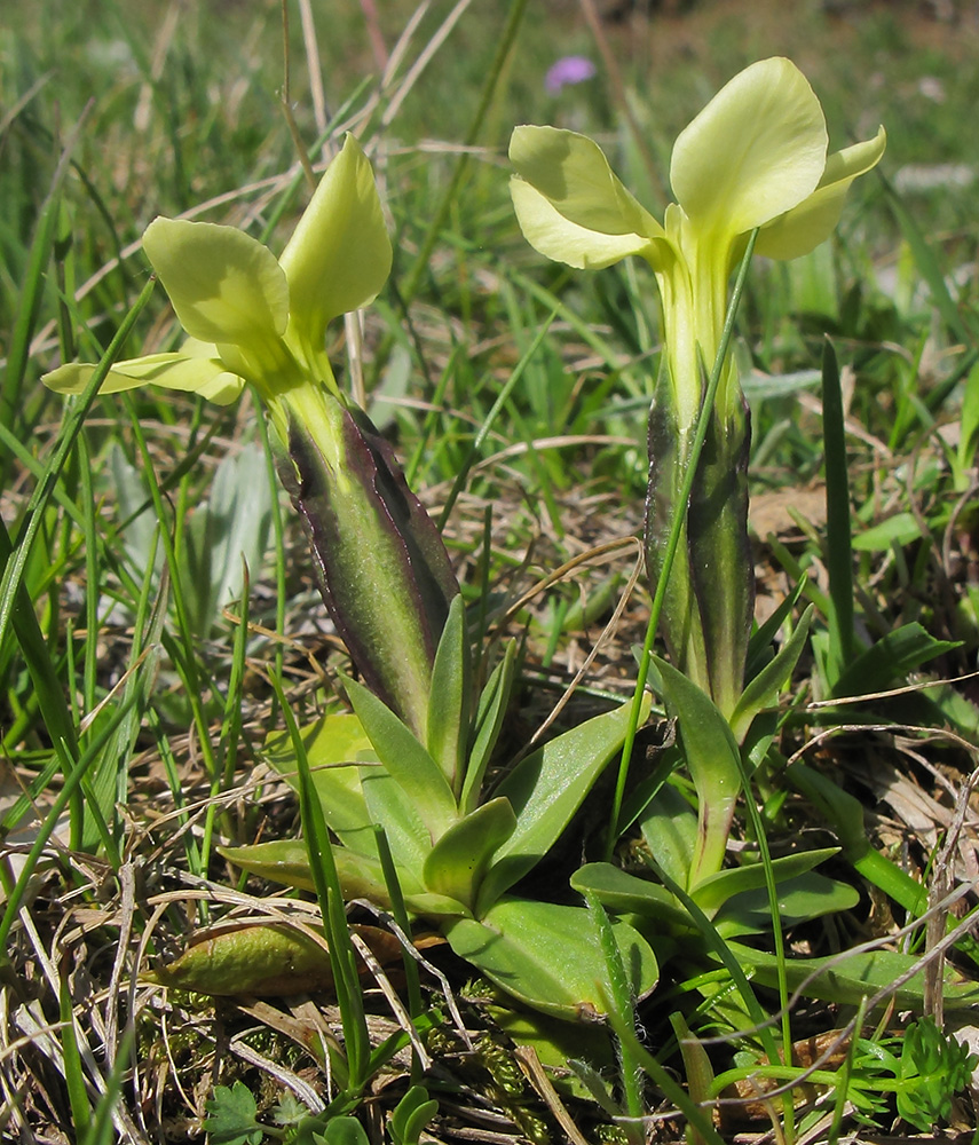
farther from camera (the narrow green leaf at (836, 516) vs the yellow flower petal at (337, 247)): narrow green leaf
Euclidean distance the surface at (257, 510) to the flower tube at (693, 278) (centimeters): 6.5
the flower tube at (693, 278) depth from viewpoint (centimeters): 11.7
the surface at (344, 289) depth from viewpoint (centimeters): 11.6
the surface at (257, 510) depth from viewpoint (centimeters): 16.6
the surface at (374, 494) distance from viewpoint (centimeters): 11.8
